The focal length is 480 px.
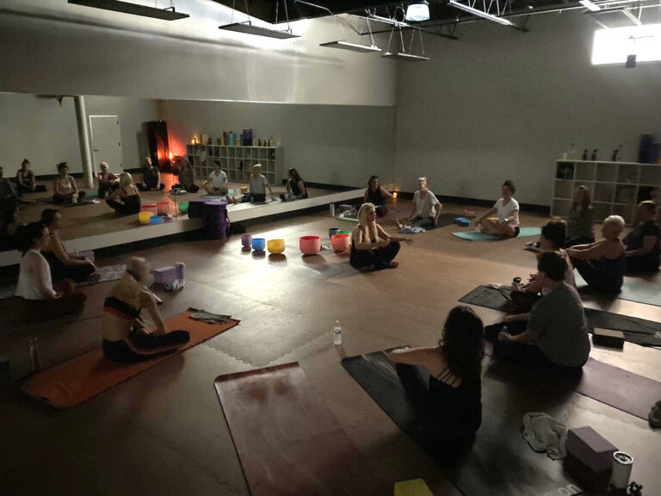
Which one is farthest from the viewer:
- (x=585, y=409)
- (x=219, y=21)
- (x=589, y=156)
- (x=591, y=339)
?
(x=589, y=156)

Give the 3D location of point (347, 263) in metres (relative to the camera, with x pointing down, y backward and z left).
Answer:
(0.22, -6.93, -0.24)

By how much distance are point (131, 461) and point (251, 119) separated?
29.6 ft

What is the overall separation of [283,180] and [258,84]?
3.45 meters

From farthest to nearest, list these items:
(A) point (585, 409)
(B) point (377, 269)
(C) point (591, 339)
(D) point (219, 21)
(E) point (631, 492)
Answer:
(D) point (219, 21) > (B) point (377, 269) > (C) point (591, 339) > (A) point (585, 409) > (E) point (631, 492)

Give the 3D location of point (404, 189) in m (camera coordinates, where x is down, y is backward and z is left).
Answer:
(-1.54, -12.56, -1.94)

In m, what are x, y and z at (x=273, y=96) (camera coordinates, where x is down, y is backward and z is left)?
(-2.80, -8.91, 1.06)

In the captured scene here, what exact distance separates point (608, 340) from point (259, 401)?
3119 millimetres

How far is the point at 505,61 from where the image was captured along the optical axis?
10.4 m

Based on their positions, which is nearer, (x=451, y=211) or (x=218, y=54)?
(x=218, y=54)

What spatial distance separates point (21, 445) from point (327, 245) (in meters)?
5.31

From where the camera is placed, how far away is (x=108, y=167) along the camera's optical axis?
27.5 feet

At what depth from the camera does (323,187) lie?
12.1 m

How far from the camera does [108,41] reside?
6.54m

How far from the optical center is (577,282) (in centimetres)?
606

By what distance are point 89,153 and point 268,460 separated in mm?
6915

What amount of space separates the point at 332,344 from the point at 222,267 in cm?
292

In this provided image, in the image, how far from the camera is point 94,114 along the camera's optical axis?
7645mm

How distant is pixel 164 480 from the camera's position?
2.76m

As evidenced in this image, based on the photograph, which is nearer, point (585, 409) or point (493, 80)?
point (585, 409)

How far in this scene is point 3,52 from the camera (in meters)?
5.64

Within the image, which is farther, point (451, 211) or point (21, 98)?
point (451, 211)

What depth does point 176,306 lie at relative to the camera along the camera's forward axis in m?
5.38
